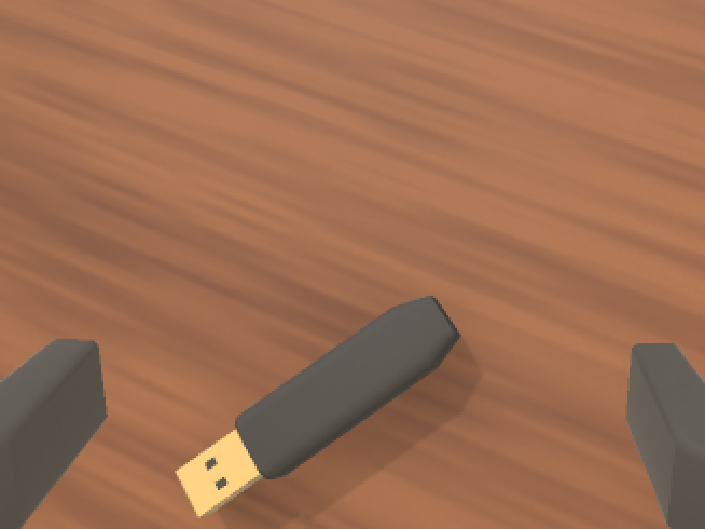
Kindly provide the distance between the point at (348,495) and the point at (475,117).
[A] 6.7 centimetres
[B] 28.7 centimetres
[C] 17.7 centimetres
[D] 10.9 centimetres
A
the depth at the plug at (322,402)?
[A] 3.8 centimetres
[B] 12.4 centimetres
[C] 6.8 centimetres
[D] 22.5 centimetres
B
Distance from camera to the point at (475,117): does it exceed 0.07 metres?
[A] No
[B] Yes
B
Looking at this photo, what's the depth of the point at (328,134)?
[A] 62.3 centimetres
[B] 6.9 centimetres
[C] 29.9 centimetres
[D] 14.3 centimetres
D
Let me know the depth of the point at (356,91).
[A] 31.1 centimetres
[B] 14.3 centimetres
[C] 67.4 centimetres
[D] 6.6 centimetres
B
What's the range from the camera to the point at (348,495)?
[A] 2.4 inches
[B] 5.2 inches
B
